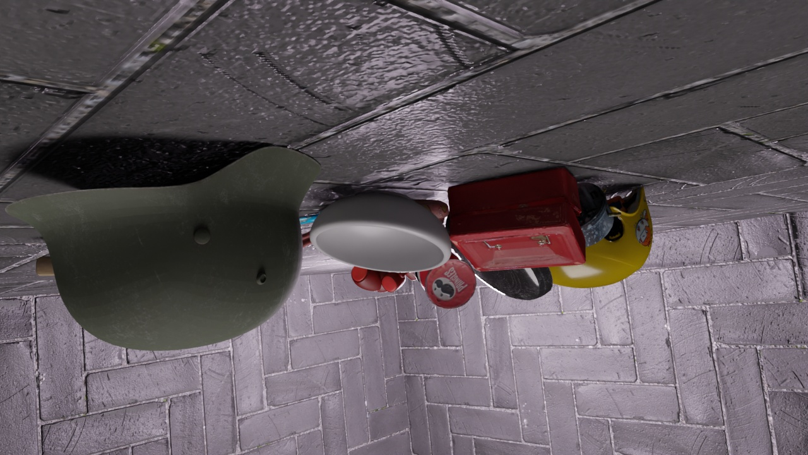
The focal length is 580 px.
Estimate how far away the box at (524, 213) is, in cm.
75.6
